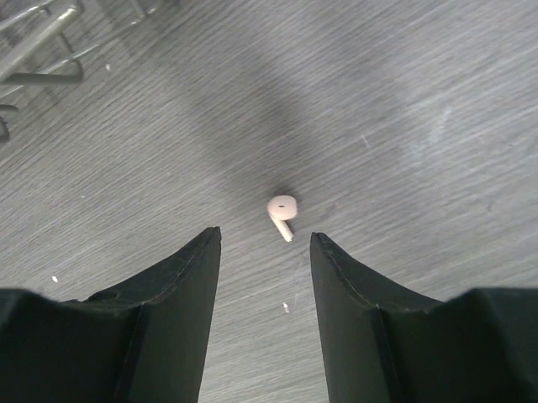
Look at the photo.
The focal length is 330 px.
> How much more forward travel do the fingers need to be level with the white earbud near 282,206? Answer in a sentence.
Projected onto the approach axis, the distance from the fingertips to the white earbud near 282,206 comes to 0.042 meters.
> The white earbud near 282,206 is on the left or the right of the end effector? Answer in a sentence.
Horizontally, the white earbud near 282,206 is offset from the gripper to the right.
